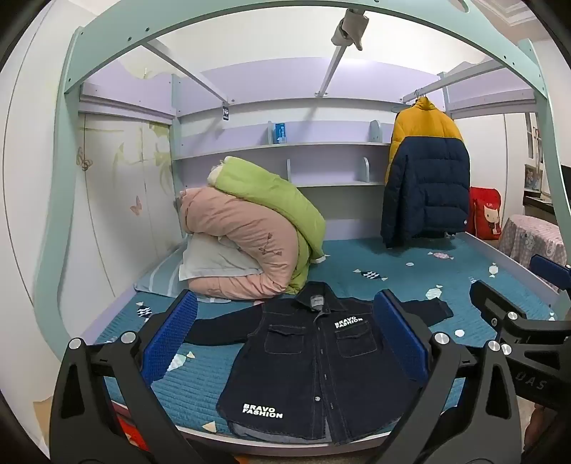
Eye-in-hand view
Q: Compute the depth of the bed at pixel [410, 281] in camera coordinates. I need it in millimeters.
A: 871
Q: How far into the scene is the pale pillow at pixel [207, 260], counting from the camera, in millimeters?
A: 848
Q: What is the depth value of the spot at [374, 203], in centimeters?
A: 135.3
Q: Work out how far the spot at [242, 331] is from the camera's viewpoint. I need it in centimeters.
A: 66.6
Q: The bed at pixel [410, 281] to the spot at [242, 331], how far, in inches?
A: 29.6
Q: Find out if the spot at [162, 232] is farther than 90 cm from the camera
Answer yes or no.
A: yes
